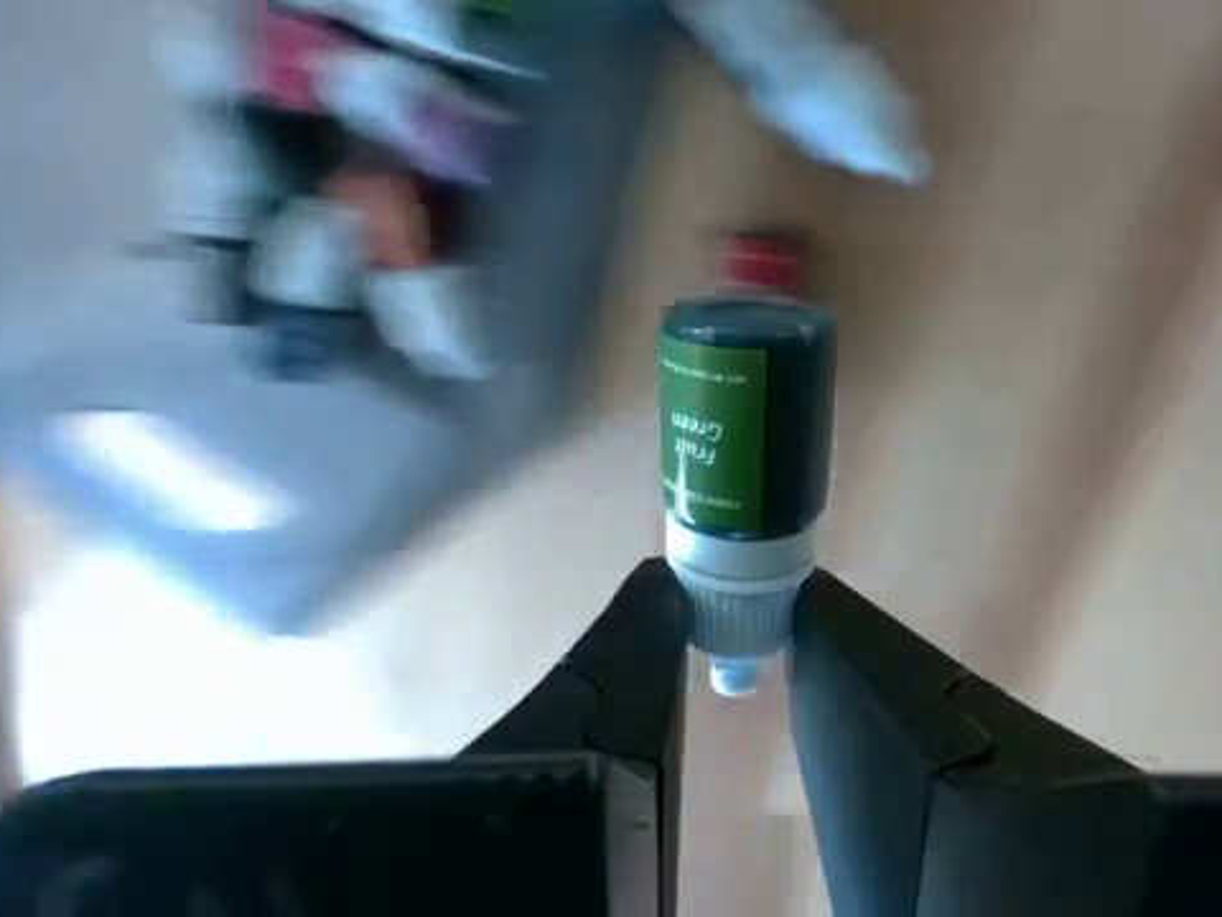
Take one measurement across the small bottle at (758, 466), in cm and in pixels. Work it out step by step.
Real size: about 1.8 cm
Opposite edges: (663, 466), (828, 466)
Size in pixels = 828 - 663 = 165 px
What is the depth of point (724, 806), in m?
0.213
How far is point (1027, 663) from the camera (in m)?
0.170
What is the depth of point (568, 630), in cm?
21.9
